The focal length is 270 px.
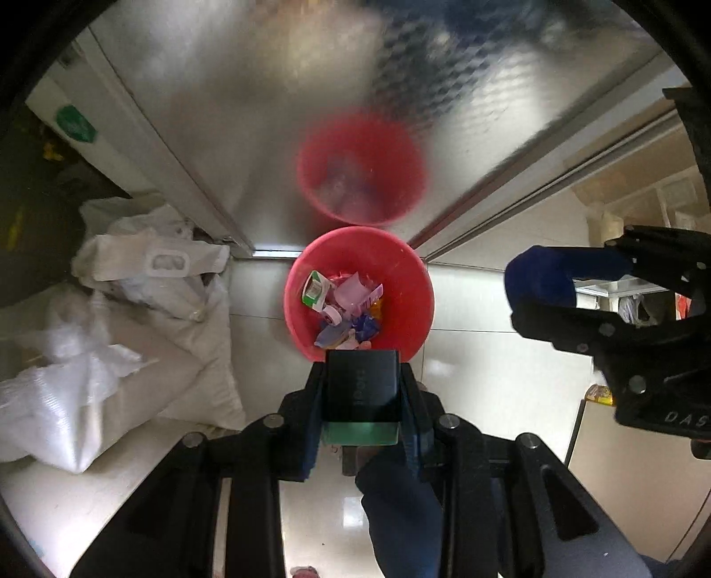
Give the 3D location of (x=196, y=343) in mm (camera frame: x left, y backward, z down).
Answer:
(264, -386, 73)

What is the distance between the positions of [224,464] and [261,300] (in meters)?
0.499

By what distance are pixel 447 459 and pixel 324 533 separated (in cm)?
69.2

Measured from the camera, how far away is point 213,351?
41.8cm

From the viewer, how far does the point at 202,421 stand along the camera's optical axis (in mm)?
396

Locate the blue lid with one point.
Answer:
[533,279]

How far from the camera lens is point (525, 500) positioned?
0.148ft

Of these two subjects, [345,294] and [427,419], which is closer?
[427,419]

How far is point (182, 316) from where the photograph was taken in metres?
0.372

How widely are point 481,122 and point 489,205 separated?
0.523 feet

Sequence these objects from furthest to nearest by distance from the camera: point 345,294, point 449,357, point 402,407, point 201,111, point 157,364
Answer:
point 449,357
point 345,294
point 157,364
point 201,111
point 402,407

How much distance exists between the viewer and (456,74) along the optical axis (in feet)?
0.375

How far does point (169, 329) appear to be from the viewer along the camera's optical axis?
0.346 m

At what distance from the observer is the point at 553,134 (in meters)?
0.148

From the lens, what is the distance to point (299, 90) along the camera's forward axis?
0.438 ft

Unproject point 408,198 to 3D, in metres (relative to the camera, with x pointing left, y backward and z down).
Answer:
(-0.056, -0.303, -0.117)

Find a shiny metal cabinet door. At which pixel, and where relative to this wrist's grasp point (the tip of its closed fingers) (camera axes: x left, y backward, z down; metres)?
[310, 89], offset (0.030, -0.004, -0.165)

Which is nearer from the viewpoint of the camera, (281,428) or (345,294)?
(281,428)

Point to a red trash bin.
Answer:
(404, 284)

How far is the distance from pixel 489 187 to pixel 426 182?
71mm
